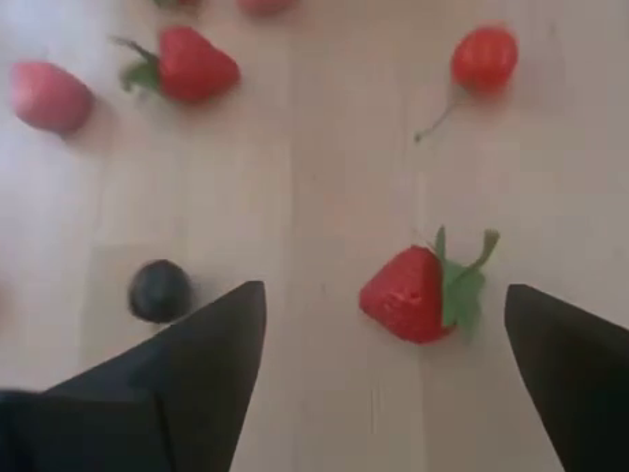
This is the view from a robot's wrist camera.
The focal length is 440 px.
Operator: Would cropping away the right half of this picture keep the dark berry in view?
Robot: Yes.
Operator: Should someone push the dark berry leftward, as the camera sees it, to bring it within the gripper's reach?
Robot: No.
